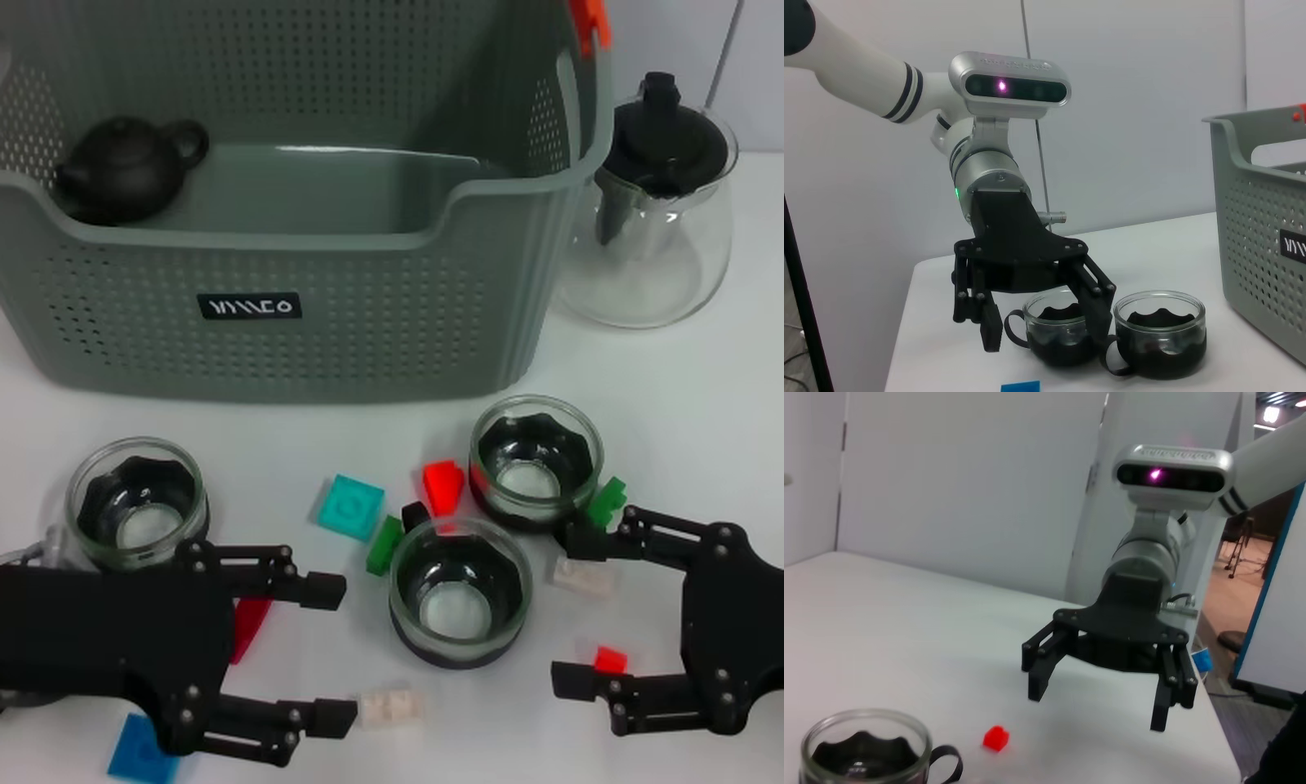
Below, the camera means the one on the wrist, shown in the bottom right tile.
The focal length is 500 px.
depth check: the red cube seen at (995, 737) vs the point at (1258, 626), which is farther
point at (1258, 626)
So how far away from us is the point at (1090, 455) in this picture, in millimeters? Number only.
793
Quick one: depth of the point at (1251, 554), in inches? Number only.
170.5
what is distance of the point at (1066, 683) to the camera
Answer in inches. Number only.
21.3
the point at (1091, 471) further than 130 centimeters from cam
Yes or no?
no
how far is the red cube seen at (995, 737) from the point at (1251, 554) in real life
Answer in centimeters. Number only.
436.5
